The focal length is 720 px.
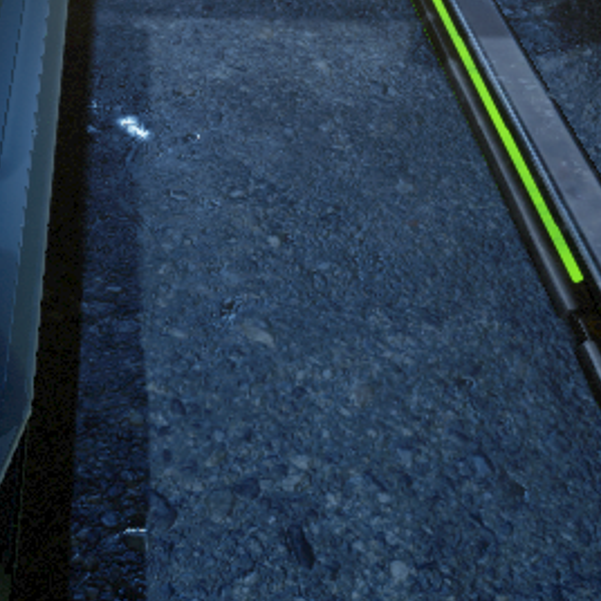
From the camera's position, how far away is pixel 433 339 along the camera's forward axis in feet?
23.9

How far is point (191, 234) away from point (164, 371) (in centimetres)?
156

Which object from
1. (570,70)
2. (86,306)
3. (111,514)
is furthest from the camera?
(570,70)

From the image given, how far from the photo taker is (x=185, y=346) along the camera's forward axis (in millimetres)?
6784

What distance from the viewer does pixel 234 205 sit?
7767 millimetres

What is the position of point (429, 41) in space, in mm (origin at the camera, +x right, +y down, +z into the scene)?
(1833, -3734, 9933)

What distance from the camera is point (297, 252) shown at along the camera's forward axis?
757 cm

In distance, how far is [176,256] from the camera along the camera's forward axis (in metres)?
7.29

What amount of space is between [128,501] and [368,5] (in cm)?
768

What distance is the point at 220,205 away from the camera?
7738 mm

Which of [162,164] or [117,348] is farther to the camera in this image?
[162,164]

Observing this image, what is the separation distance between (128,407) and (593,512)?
3985 mm

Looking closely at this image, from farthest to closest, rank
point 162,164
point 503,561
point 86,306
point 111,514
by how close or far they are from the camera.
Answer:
1. point 162,164
2. point 86,306
3. point 503,561
4. point 111,514

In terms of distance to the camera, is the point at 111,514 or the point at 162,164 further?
the point at 162,164

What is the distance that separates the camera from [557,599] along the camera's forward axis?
6.24 meters

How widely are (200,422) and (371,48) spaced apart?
19.2 feet

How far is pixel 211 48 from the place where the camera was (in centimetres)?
914

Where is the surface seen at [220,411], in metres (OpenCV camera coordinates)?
(-0.72, 0.91, 6.52)

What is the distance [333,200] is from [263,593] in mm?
3973

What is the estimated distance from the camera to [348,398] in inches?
268

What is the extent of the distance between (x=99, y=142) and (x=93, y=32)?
6.82ft

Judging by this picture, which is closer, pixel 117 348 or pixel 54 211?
pixel 117 348

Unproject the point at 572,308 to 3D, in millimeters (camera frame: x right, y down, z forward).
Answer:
(2667, -5, 7532)
